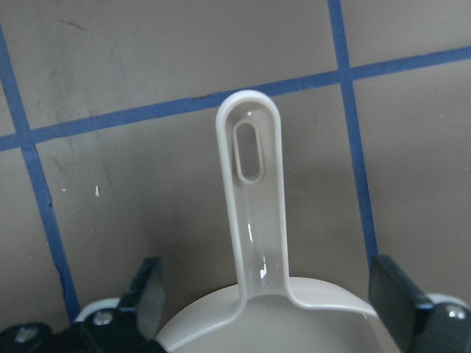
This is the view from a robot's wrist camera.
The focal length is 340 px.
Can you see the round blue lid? No
